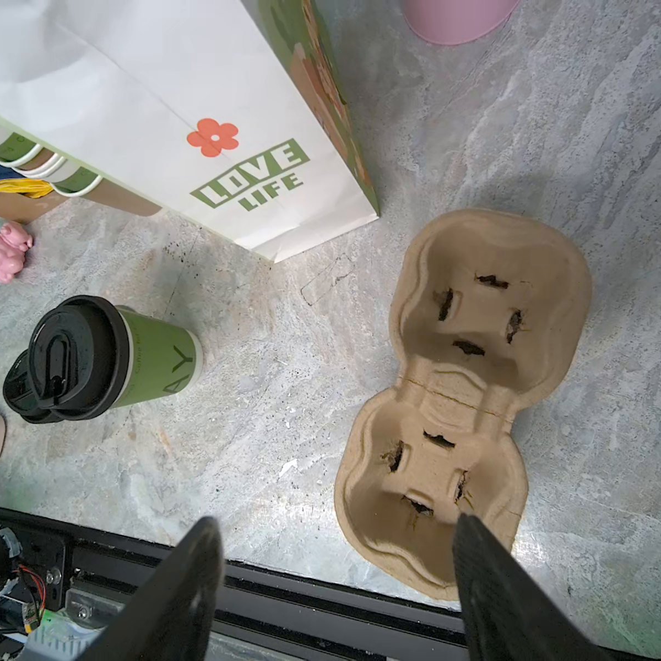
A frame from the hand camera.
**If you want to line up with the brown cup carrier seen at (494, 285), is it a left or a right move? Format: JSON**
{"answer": "right"}

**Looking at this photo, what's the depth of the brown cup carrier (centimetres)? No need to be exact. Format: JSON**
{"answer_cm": 26}

